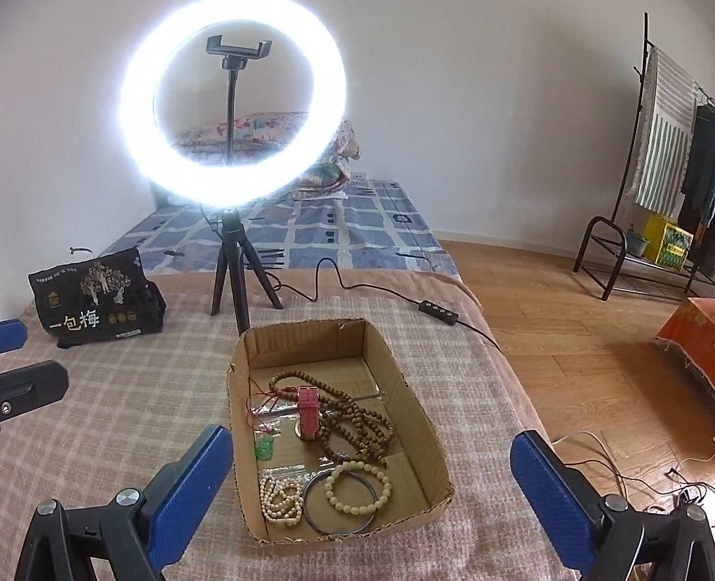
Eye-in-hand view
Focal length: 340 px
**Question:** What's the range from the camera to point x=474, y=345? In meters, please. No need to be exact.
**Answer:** 0.49m.

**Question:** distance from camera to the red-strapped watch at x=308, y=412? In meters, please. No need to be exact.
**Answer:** 0.30m.

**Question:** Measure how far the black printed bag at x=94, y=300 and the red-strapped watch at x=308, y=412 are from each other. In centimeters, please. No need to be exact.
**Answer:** 40cm.

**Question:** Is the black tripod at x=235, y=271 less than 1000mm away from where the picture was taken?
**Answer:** Yes.

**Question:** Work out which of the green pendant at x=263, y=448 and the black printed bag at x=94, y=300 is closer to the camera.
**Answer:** The green pendant.

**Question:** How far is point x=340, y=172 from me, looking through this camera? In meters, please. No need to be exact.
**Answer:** 1.16m.

